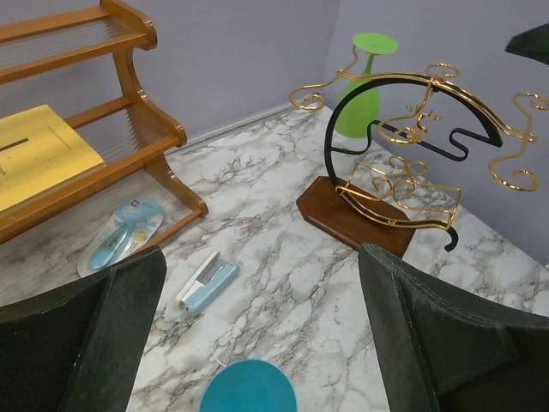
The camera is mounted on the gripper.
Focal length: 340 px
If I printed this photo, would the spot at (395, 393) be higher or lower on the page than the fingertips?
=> lower
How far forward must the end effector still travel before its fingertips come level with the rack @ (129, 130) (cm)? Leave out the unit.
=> 34.2
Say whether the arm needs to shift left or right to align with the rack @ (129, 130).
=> left
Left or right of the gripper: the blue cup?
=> left
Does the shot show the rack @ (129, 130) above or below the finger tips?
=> above
